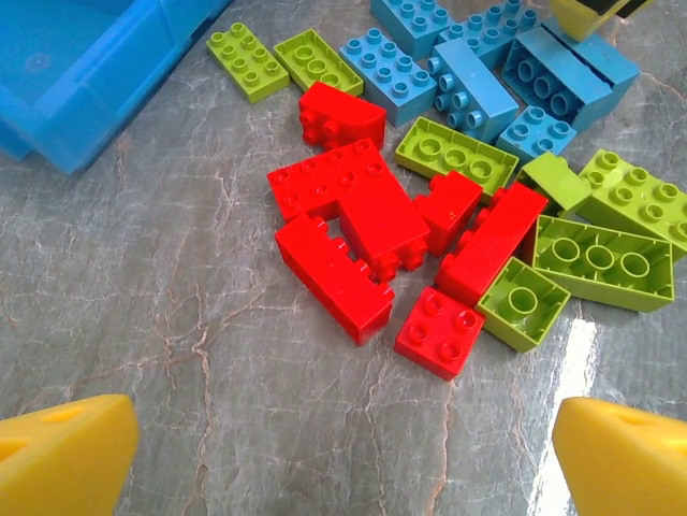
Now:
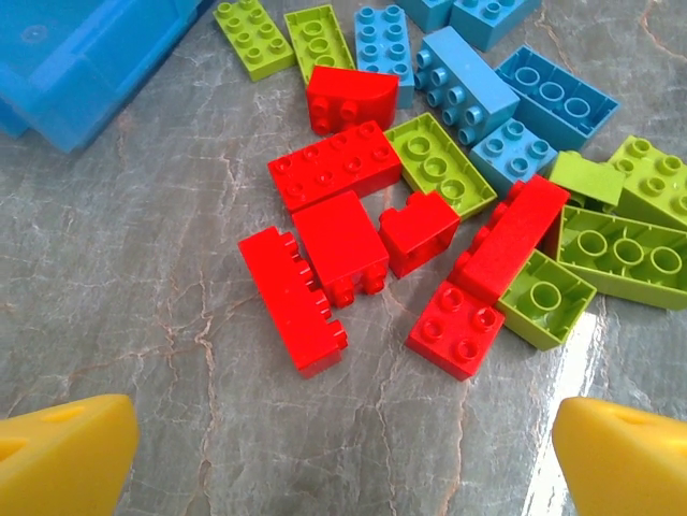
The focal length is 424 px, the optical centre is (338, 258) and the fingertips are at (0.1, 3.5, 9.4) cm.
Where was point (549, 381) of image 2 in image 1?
[529, 382]
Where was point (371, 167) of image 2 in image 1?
[364, 181]
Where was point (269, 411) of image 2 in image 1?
[263, 416]
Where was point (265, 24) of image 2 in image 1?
[258, 49]
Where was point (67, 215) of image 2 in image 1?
[68, 233]
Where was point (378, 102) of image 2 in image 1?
[363, 127]
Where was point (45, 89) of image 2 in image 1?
[49, 115]
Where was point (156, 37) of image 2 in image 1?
[152, 64]
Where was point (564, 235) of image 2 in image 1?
[539, 243]
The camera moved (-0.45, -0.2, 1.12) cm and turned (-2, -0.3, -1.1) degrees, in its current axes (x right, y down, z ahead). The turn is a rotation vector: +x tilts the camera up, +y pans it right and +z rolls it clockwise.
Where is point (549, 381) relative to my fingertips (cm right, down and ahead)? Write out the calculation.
In image 1: (529, 382)
Lens distortion: small
Without the rotation = (529, 382) rotated by (2, 0.3, 1.1) degrees = (528, 370)
Shift in x = 528 - 549 = -21 px
Pixels from centre = 528 - 338 = 190 px
Depth = (focal length × move right - pixels from centre × move ahead) / shift = (424 × (-0.45) - 190 × 1.12) / (-21) = (-190.8 - 212.8) / (-21) = -403.6 / (-21) = 19.2 cm
Right of the camera = (x - centre x) × depth / focal length = (549 - 338) × 19.2 / 424 = 9.6 cm
Down from the camera = (y - centre y) × depth / focal length = (381 - 258) × 19.2 / 424 = 5.6 cm
Offset = (right, down, depth) - fingertips = (9.6, 5.6, 19.2) - (0.1, 3.5, 9.4) = (9.5, 2.1, 9.8) cm
Between the fingers? no
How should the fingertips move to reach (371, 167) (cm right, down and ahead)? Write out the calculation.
In image 1: (364, 181)
Lens distortion: small
Without the rotation = (364, 181) rotated by (2, 0.3, 1.1) degrees = (368, 166)
Shift in x = 368 - 371 = -3 px, too small to triangulate
Depth by eye ≈ 21.6 cm
Right of the camera = (x - centre x) × depth / focal length = (371 - 338) × 21.6 / 424 = 1.7 cm
Down from the camera = (y - centre y) × depth / focal length = (167 - 258) × 21.6 / 424 = -4.6 cm
Offset = (right, down, depth) - fingertips = (1.7, -4.6, 21.6) - (0.1, 3.5, 9.4) = (1.6, -8.1, 12.2) cm
Between the fingers? no
